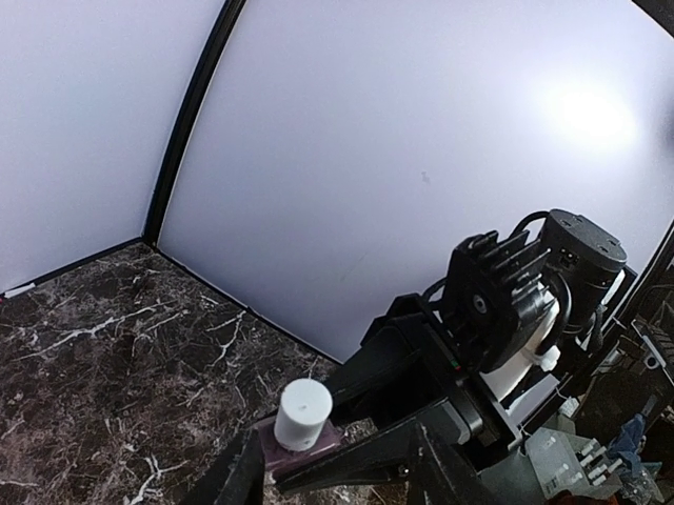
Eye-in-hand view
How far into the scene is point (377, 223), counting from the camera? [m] 0.678
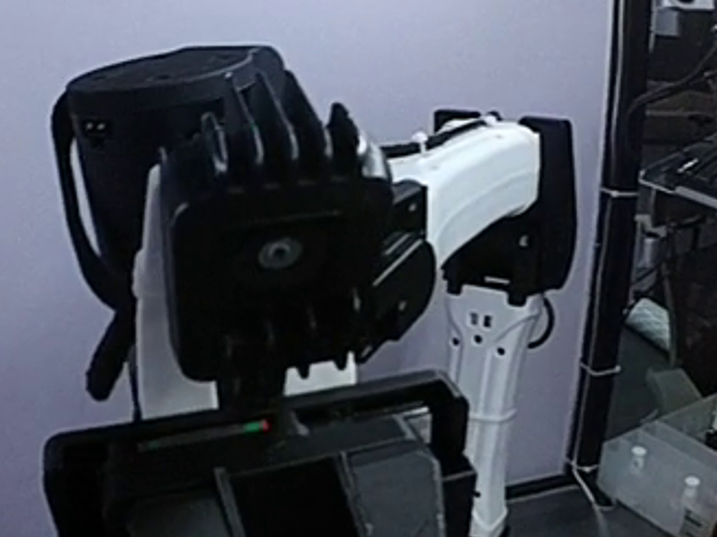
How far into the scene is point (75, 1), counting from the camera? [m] 0.577
